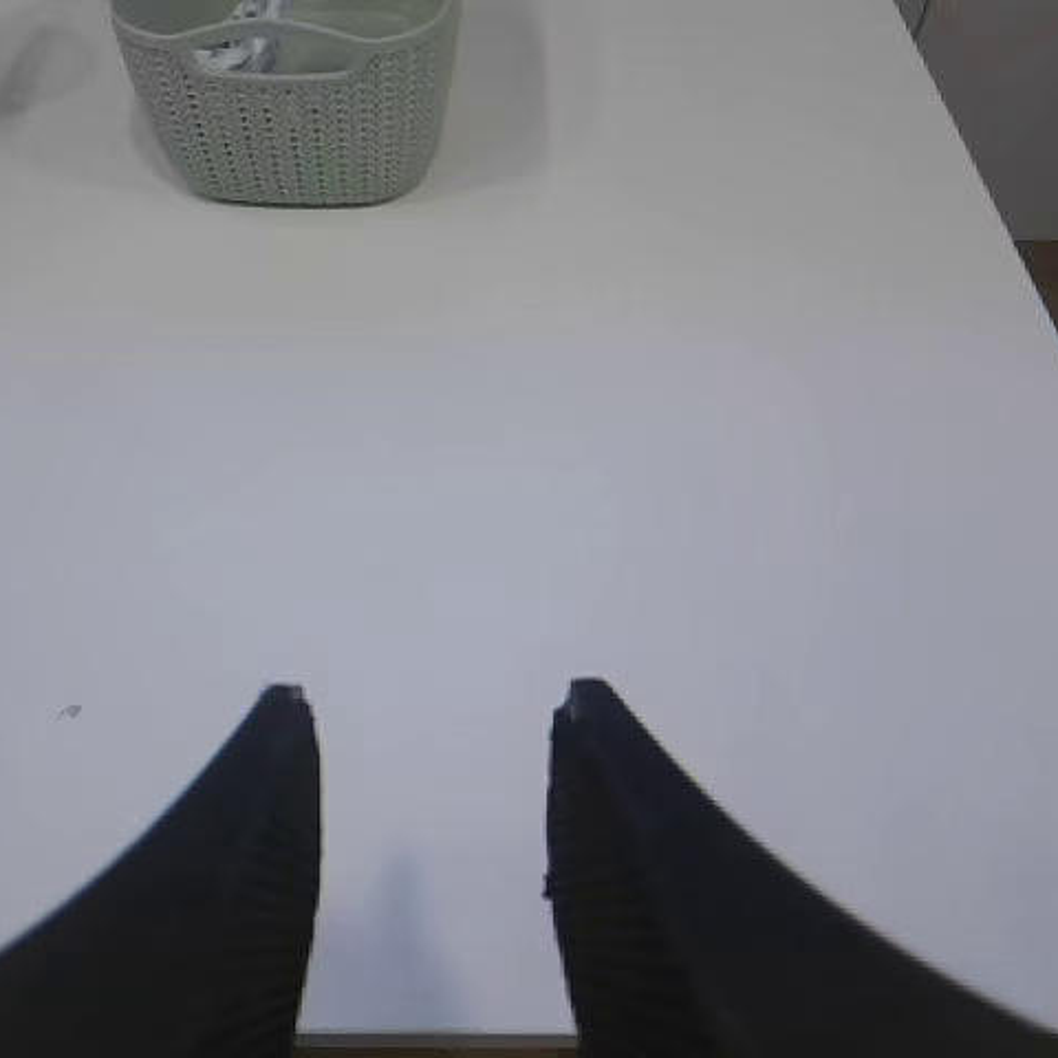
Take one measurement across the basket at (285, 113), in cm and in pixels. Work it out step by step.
Physical size ~ 13.7 cm
Edge pixels: (142, 104), (446, 104)
Size in pixels = 446 - 142 = 304 px
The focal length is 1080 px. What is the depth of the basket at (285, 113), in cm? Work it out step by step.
Depth = focal length * physical size / size in pixels = 1080 * 13.7 / 304 = 48.7 cm
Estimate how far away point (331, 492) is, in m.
0.42
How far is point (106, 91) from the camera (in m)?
0.59
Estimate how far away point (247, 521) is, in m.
0.41
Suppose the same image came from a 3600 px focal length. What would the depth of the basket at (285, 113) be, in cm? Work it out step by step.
Depth = focal length * physical size / size in pixels = 3600 * 13.7 / 304 = 162.2 cm
